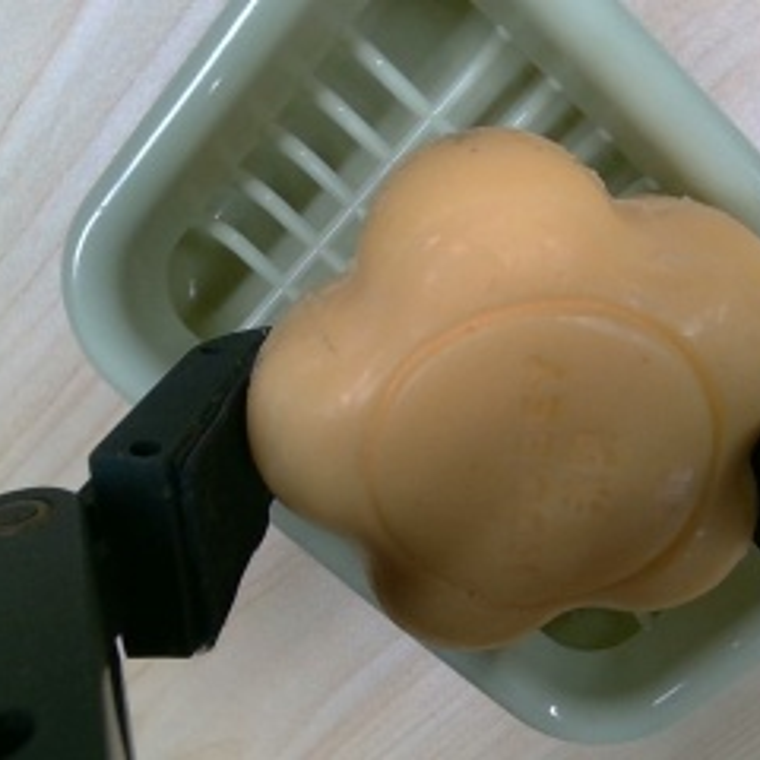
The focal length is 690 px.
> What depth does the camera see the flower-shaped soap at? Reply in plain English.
Somewhere near 71 mm.
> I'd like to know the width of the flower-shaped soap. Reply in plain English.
About 62 mm.
